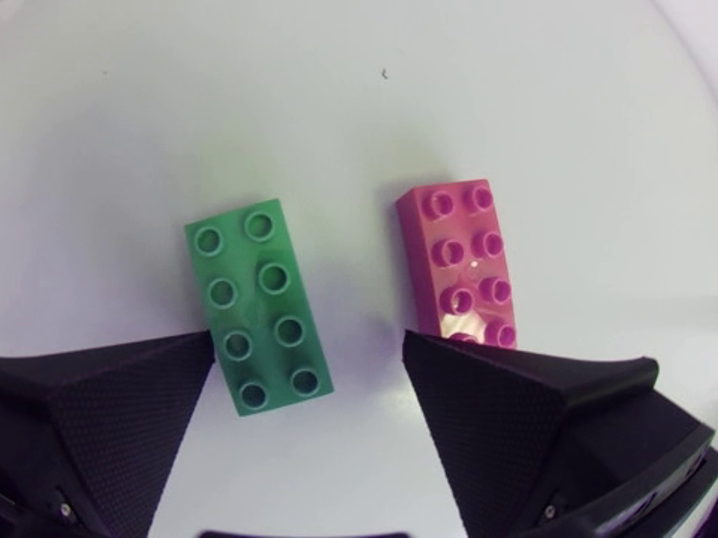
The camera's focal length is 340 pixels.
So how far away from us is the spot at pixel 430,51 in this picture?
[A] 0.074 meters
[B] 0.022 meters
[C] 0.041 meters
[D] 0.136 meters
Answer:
D
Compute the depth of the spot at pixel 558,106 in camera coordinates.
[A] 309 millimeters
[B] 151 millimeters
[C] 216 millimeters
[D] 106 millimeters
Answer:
B
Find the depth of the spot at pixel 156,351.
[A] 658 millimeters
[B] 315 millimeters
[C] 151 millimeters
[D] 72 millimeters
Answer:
D
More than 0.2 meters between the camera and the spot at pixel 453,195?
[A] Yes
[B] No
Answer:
B
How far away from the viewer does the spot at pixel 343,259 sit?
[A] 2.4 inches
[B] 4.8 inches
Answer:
B
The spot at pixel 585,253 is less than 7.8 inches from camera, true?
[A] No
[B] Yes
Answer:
B
